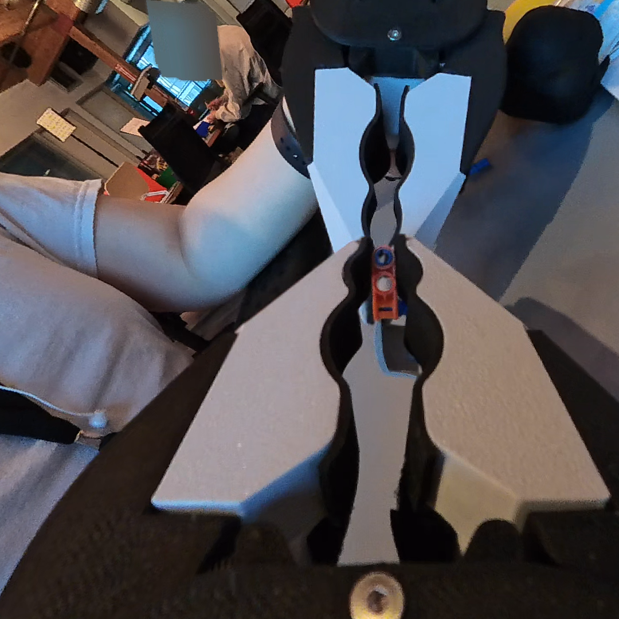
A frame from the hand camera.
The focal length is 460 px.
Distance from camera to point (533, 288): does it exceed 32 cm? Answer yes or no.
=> No.
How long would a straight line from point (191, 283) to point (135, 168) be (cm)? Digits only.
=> 310.2
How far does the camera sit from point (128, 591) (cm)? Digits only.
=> 6.1
